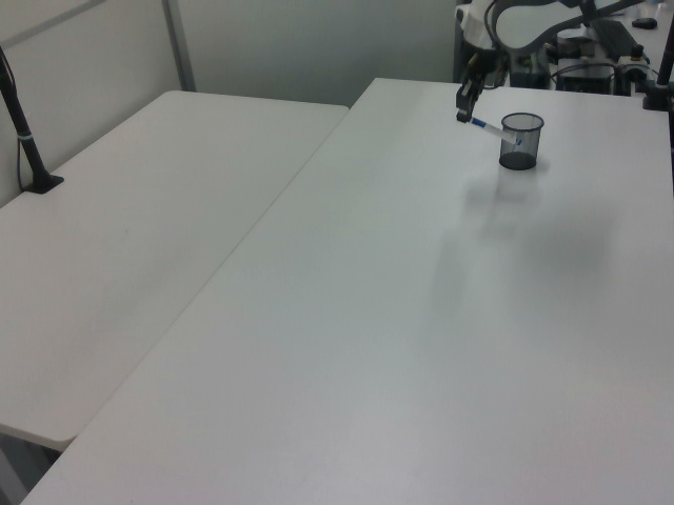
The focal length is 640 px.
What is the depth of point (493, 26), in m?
1.04
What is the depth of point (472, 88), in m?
1.24
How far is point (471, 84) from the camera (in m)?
1.23
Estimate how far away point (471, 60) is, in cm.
120.2
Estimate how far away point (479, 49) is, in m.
1.21
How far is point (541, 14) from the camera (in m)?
0.99
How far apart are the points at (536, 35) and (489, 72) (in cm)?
20.7
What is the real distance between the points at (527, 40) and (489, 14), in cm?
13.8
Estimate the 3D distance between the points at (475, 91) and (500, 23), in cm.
24.4
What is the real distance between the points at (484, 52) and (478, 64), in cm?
2.5
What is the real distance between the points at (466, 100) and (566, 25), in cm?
27.9
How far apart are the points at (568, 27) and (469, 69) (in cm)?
25.6
